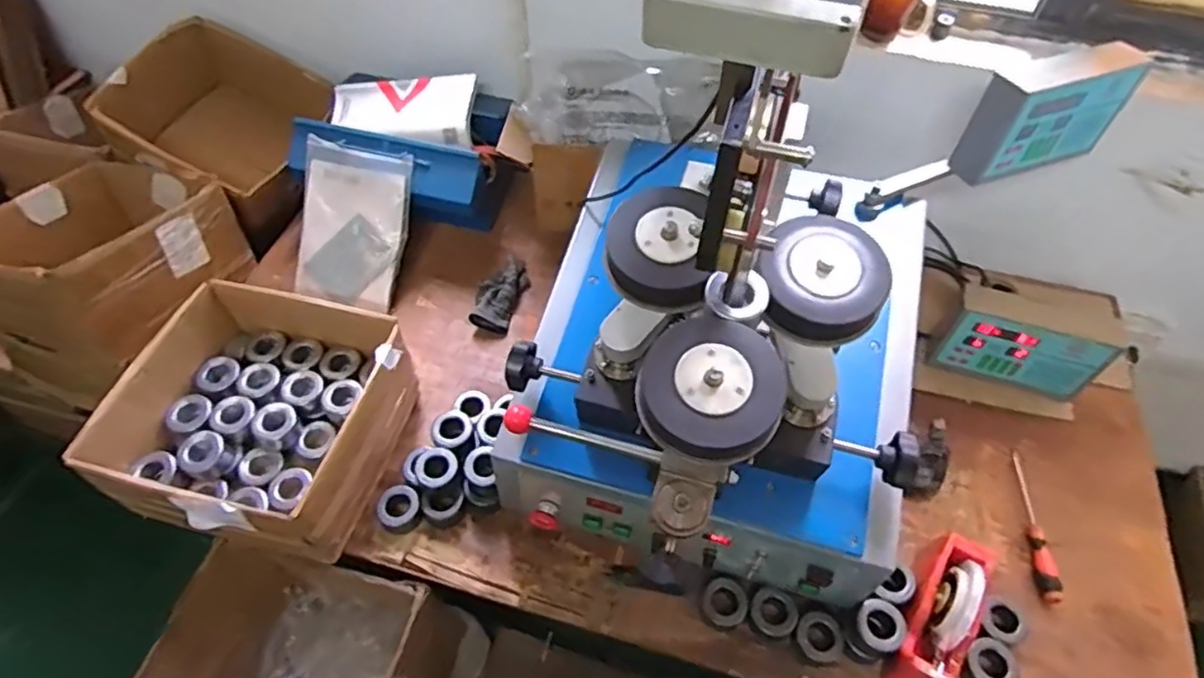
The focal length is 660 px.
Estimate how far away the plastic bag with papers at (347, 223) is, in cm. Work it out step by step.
Edges: (362, 151), (349, 305)
Real size across the line of sight: about 27.5 cm
Size in the image = sqrt((362 - 349)^2 + (305 - 151)^2) = 155 px
Distance from the camera = focal length * real size / size in the image = 660 * 27.5 / 155 = 117.1 cm
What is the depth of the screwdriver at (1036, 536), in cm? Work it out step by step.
Edges: (1011, 454), (1060, 601)
Real size across the line of sight: about 22.6 cm
Size in the image = sqrt((1060 - 1011)^2 + (601 - 454)^2) = 155 px
Distance from the camera = focal length * real size / size in the image = 660 * 22.6 / 155 = 96.2 cm
